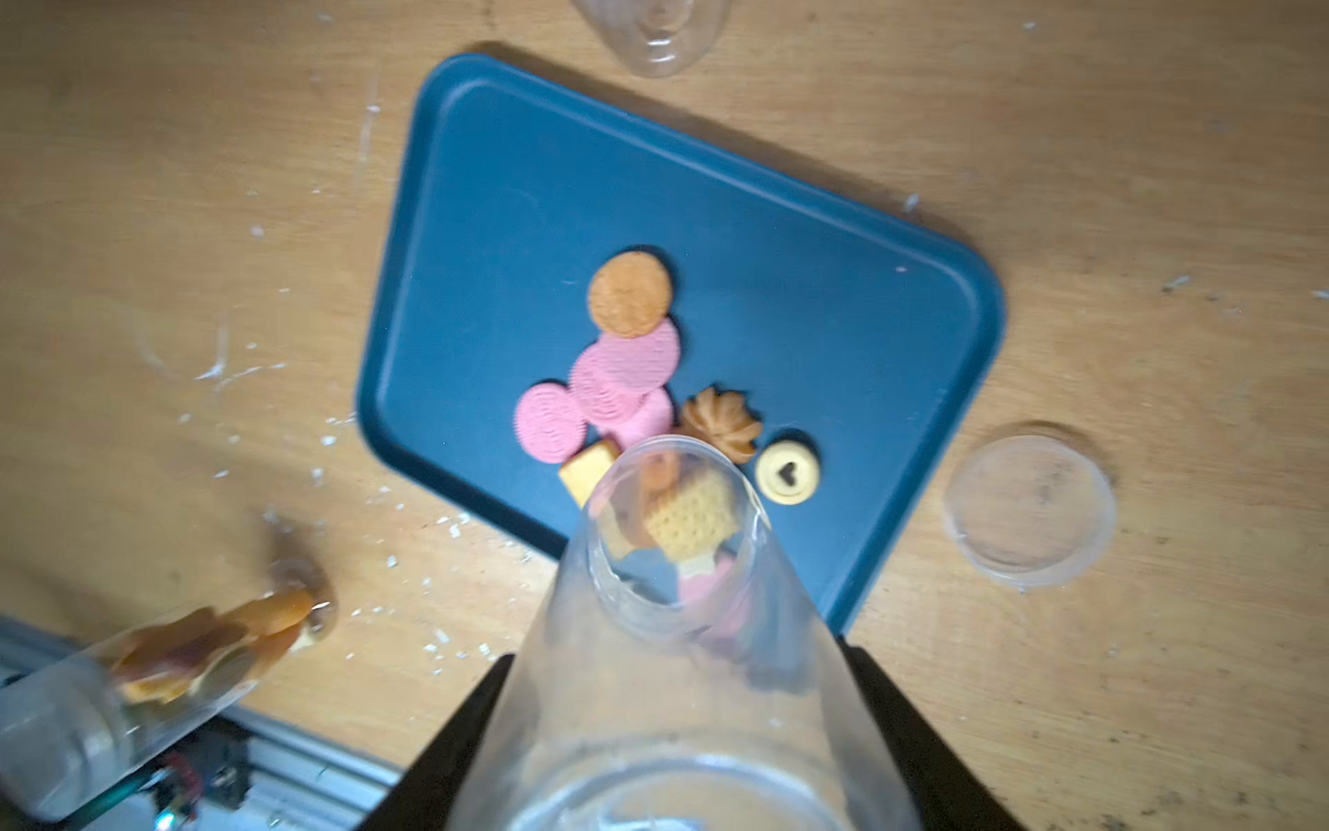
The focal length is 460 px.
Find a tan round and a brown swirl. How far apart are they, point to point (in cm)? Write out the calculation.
Tan round: at (628, 293), depth ≈ 23.5 cm
Brown swirl: at (722, 423), depth ≈ 23.4 cm
Offset across the image ≈ 7.7 cm
Depth offset = 23.5 − 23.4 = 0.1 cm
Distance = √(offset across the image² + depth offset²) = √(7.7² + 0.1²) = 7.7 cm
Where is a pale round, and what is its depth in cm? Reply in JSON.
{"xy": [788, 471], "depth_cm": 23.4}
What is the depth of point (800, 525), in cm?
24.1
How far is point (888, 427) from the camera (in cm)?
22.3
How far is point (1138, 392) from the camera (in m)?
0.200
